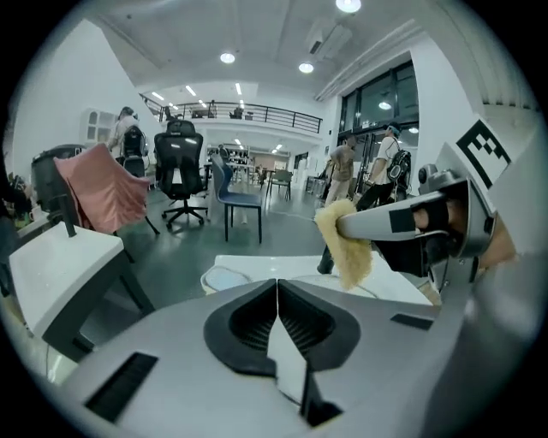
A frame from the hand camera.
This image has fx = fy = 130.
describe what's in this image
A fisheye gripper view of a large indoor workspace with chairs, white tables, a few people standing around, and another gripper on the right holding a yellow cloth-like item.
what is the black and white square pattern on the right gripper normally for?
It's a marker that cameras use to track position and orientation.
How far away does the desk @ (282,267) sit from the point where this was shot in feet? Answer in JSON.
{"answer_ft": 1.1}
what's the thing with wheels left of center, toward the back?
black office chair
